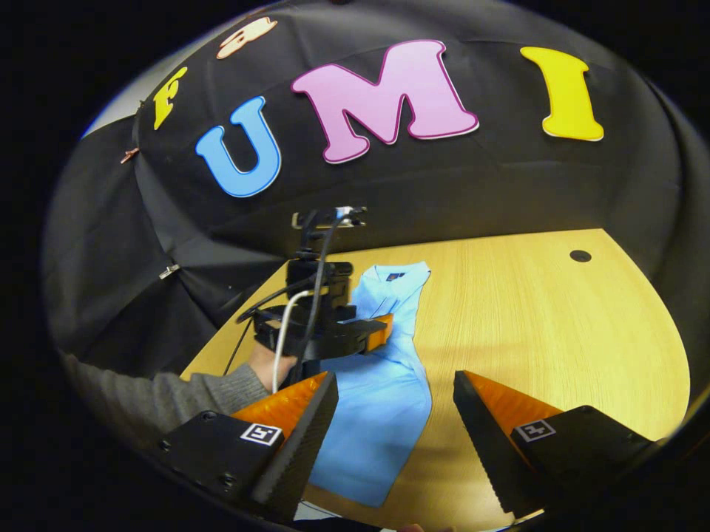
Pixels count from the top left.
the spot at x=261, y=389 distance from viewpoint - 22.0 cm
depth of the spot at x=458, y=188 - 48.5 cm
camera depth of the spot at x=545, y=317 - 28.1 cm
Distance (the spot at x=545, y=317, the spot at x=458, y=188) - 36.9 cm
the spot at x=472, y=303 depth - 38.3 cm
